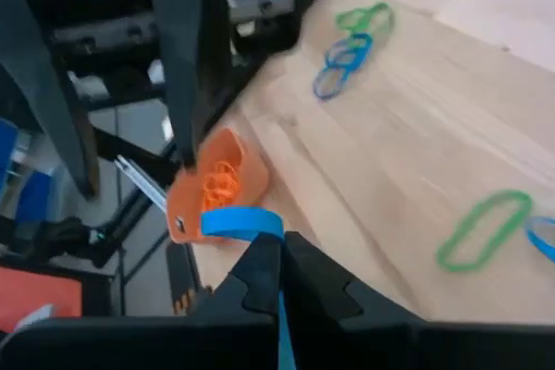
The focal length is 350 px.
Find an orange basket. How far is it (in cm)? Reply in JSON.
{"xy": [229, 181], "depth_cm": 46.1}
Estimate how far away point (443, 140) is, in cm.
30.6
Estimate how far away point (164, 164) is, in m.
0.641
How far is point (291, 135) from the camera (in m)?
0.459
